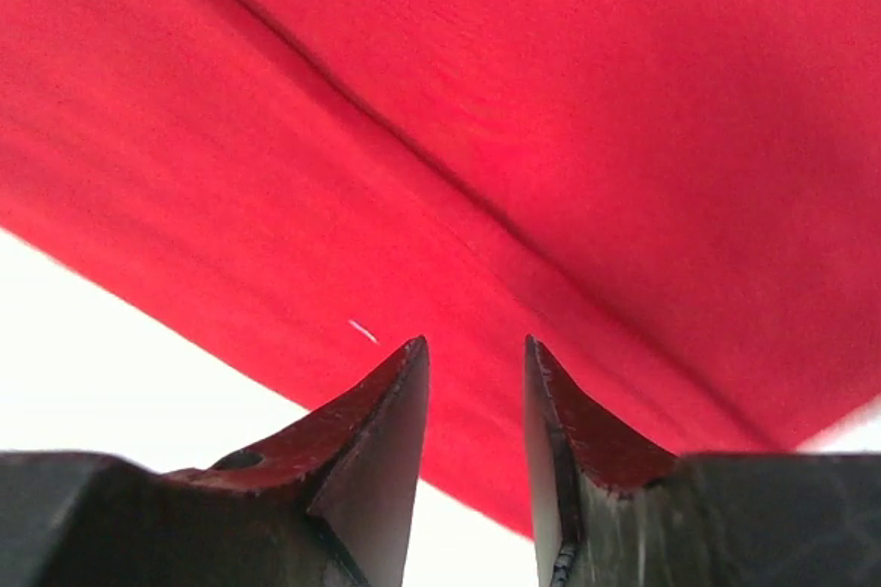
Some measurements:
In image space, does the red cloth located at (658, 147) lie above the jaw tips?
Yes.
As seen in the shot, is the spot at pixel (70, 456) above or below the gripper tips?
In the shot, the spot at pixel (70, 456) is below the gripper tips.
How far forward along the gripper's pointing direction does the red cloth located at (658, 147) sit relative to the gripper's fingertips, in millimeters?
That'd be 52 millimeters.
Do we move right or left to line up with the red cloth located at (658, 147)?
It's right for the red cloth located at (658, 147).
